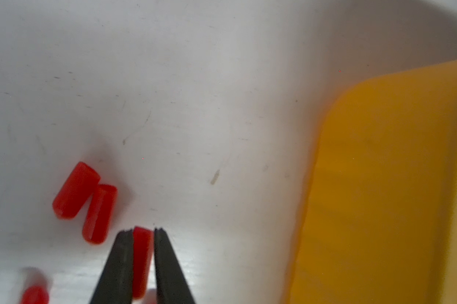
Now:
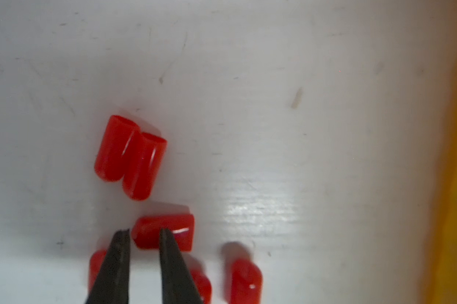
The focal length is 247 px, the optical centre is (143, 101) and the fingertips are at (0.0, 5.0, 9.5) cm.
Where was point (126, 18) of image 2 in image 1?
[108, 88]
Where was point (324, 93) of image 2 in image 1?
[232, 177]
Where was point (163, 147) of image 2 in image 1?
[115, 195]
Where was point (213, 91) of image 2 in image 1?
[160, 159]
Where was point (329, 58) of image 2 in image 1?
[238, 154]
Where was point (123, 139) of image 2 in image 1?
[85, 183]
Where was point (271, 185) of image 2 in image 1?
[188, 242]
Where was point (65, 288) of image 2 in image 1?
out of view
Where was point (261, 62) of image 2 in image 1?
[196, 146]
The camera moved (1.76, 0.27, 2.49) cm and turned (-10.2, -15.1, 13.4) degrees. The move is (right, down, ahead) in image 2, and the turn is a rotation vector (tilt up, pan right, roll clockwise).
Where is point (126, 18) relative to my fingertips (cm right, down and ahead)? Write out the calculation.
In image 1: (108, 88)
Lens distortion: small
Without the rotation = (108, 88) rotated by (10.2, 15.1, -13.4) degrees = (166, 44)
Parallax in x = 166 - 126 = 40 px
Pixels from centre = 166 - 143 = 23 px
Depth = (focal length × move right - pixels from centre × move ahead) / parallax = (247 × 1.76 - 23 × 2.49) / 40 = (434.72 - 57.27) / 40 = 377.45 / 40 = 9.4 cm
Right of the camera ≈ -0.7 cm
Down from the camera ≈ -3.0 cm
From the fingertips = (right, down, depth) - fingertips = (-0.7, -3.0, 9.4) - (0.0, 5.0, 9.5) = (-0.7, -8.0, -0.1) cm
Is that point where the fingertips would close? no
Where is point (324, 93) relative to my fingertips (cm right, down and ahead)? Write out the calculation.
In image 1: (232, 177)
Lens distortion: small, but non-square pixels can throw off triangulation
Depth ≈ 8.9 cm
Right of the camera = (x - centre x) × depth / focal length = (324 - 143) × 8.9 / 247 = 6.5 cm
Down from the camera = (y - centre y) × depth / focal length = (93 - 101) × 8.9 / 247 = -0.3 cm
From the fingertips = (right, down, depth) - fingertips = (6.5, -0.3, 8.9) - (0.0, 5.0, 9.5) = (6.5, -5.3, -0.6) cm
Is that point where the fingertips would close? no
